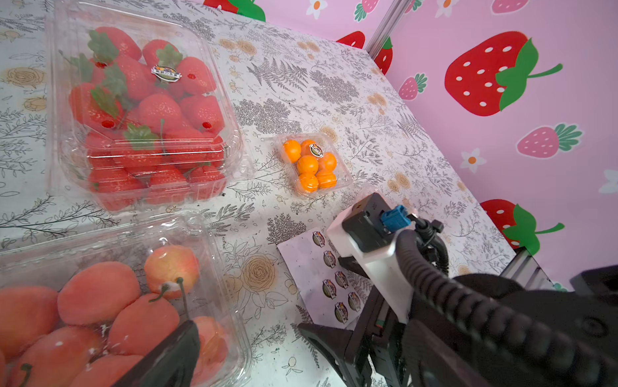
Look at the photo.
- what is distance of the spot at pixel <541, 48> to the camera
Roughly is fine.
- 0.50m
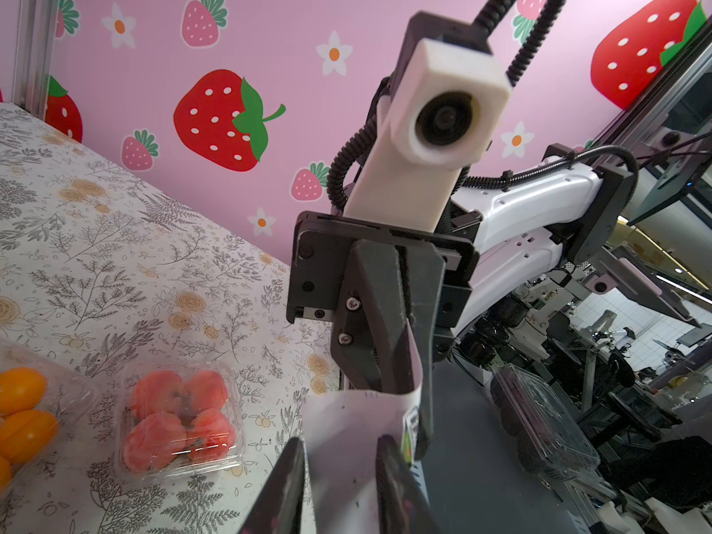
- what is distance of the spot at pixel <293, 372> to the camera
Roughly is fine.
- 0.40m
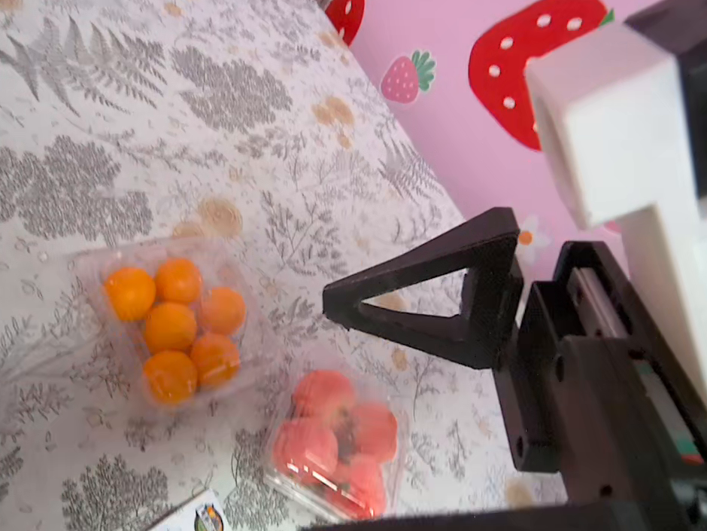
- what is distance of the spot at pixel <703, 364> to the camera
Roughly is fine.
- 0.12m
